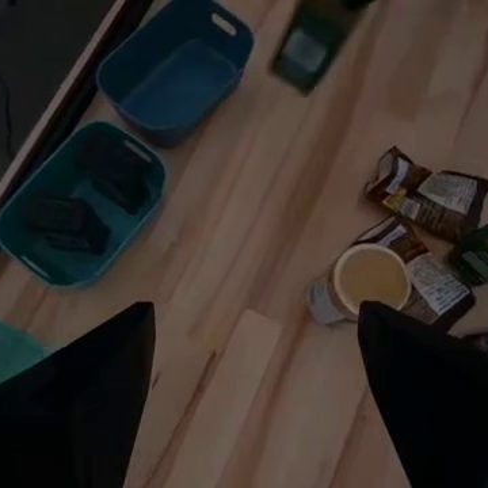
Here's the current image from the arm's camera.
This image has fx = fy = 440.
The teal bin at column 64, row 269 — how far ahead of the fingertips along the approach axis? Roughly 30.6 centimetres.
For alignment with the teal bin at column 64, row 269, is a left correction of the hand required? Yes
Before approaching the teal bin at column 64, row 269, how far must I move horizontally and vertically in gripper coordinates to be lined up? 16.6 centimetres left, 11.3 centimetres down.
